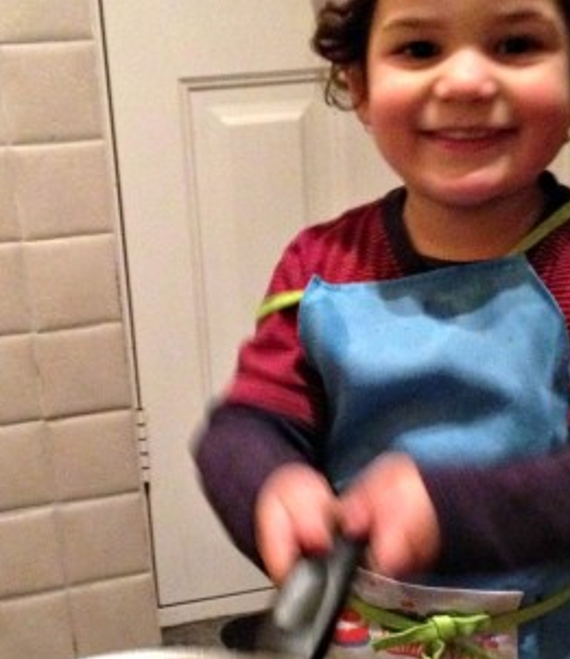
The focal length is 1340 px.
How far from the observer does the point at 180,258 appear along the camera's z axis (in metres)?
1.82

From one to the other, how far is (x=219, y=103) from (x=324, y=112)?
0.48ft

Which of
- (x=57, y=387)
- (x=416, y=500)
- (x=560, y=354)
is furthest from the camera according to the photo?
(x=57, y=387)

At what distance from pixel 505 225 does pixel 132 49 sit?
3.22 feet

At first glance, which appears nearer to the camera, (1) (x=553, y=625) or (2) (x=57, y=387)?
(1) (x=553, y=625)

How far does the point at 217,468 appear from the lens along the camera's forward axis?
803 mm

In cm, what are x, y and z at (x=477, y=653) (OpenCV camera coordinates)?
(13, 21, 86)

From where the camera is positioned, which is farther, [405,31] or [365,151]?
[365,151]

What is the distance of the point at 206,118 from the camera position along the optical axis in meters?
1.80

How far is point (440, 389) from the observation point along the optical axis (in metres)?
0.84

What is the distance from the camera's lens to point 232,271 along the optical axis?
6.06ft

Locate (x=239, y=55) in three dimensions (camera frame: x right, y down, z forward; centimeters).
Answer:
(-6, -36, 178)

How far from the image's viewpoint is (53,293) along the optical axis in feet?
5.11

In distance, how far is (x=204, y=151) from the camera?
1805mm

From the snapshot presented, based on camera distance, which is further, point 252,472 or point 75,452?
point 75,452

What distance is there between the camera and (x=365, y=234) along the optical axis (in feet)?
3.00

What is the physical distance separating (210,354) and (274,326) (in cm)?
98

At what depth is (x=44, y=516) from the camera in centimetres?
162

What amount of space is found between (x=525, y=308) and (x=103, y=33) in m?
1.04

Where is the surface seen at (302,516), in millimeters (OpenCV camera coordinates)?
(9, 100, 712)

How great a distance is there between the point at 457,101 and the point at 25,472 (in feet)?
3.14

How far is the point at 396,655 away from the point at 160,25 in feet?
3.55

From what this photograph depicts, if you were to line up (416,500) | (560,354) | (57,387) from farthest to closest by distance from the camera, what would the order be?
(57,387)
(560,354)
(416,500)
